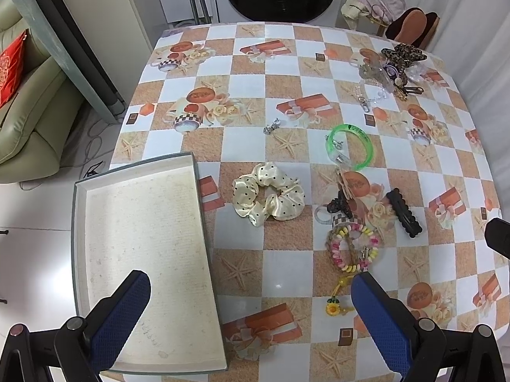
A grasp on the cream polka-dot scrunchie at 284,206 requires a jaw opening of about 9.5 cm.
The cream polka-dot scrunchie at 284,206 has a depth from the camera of 30.3 cm.
